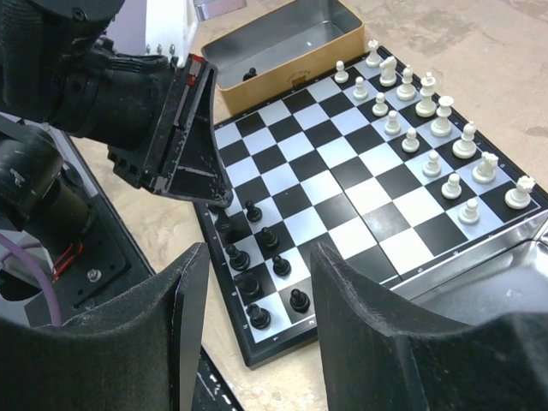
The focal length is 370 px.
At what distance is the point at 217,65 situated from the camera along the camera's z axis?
52.1 centimetres

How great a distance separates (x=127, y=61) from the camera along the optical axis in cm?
23.3

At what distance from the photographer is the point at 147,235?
40.7 cm

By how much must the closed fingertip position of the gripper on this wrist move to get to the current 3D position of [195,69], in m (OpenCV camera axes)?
(-0.045, -0.107, 0.094)

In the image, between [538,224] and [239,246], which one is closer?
[538,224]

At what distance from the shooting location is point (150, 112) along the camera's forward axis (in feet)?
0.788

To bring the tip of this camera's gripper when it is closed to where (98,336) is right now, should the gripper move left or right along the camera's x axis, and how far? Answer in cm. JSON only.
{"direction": "left", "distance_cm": 1.8}

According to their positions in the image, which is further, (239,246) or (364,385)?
(239,246)

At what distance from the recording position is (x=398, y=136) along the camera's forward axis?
1.238 feet

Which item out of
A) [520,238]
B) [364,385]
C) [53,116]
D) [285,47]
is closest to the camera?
[364,385]

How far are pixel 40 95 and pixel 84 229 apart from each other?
0.242 meters

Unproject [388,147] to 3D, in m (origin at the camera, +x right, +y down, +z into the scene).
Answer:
(0.113, -0.057, 0.372)

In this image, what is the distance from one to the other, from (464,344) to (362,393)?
0.037 meters

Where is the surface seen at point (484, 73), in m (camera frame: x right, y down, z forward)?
(0.233, -0.147, 0.418)

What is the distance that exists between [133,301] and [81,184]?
1.444 feet

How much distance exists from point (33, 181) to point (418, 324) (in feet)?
1.159

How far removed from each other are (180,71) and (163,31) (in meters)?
0.039

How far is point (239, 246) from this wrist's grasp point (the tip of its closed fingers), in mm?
205

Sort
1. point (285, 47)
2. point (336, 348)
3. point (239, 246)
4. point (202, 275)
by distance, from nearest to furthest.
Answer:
point (336, 348)
point (202, 275)
point (239, 246)
point (285, 47)

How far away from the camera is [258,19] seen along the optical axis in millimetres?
499

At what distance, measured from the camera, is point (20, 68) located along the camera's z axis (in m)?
0.172

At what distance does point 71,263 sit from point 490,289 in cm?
40.2

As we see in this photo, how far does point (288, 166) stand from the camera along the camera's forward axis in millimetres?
390

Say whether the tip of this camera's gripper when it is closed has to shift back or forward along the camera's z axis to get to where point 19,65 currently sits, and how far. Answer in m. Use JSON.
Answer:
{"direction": "forward", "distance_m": 0.021}

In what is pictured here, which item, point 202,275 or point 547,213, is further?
point 547,213

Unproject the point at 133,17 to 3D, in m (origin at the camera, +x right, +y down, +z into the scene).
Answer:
(-0.230, -0.306, 0.599)

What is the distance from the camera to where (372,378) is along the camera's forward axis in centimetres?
6.6
